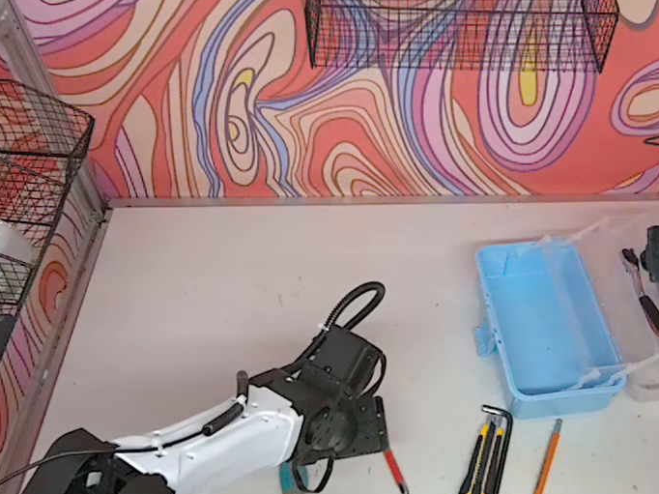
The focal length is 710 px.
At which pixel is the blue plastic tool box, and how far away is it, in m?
(551, 350), 1.041 m
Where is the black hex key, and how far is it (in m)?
(506, 440), 0.948 m
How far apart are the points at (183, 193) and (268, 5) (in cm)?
40.3
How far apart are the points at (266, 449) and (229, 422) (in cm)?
5.1
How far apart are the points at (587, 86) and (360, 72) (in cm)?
35.9
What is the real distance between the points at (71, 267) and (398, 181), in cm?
57.5
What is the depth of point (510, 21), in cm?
103.7
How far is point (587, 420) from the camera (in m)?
0.97
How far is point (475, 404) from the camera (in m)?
0.99
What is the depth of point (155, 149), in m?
1.18
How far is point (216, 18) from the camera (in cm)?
101.9
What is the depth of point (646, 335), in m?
0.92
